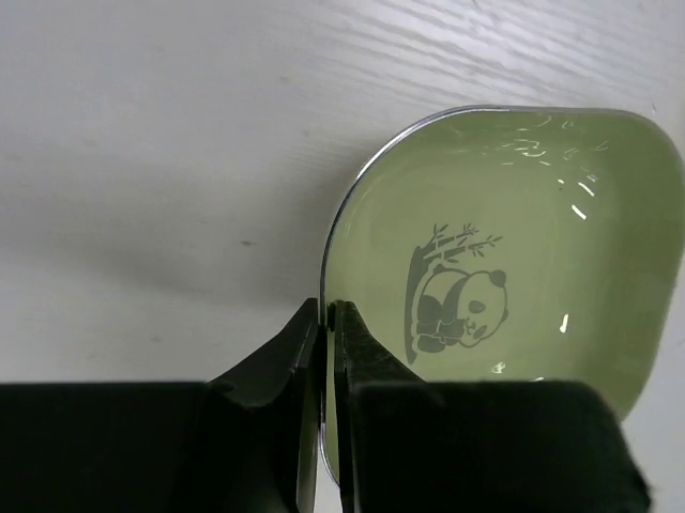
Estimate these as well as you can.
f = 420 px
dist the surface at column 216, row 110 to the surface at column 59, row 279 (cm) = 9.0
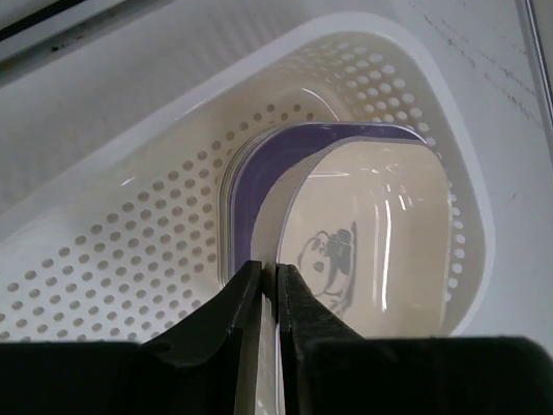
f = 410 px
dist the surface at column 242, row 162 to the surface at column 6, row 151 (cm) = 13.9
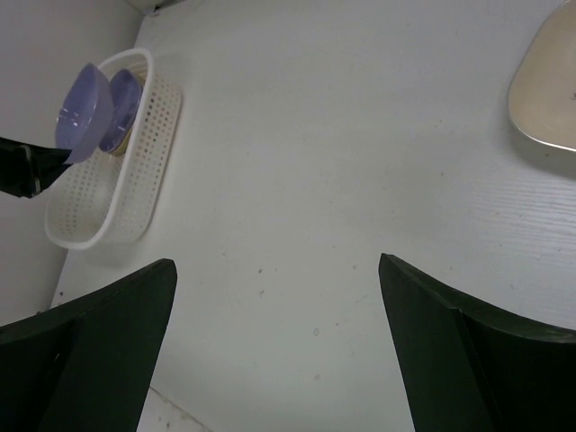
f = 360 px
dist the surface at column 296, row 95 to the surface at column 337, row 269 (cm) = 24.8
